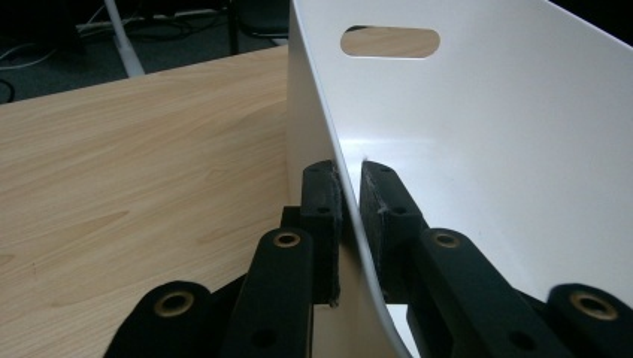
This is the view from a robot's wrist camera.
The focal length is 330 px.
Prompt: what is distance between pixel (506, 133) and the white bin at (484, 163)
Use mm. No need to be exact.
Response: Straight line: 32 millimetres.

Prompt: what is distance between pixel (403, 290) and pixel (559, 160)
Use mm. No need to be exact.
Response: Straight line: 210 millimetres.

Prompt: what is distance between pixel (38, 249) and pixel (188, 41)
Use mm. No need to be exact.
Response: Straight line: 1749 millimetres.

Prompt: what is distance between pixel (609, 199) and pixel (566, 58)
Use mm. No need to be exact.
Response: Straight line: 96 millimetres.

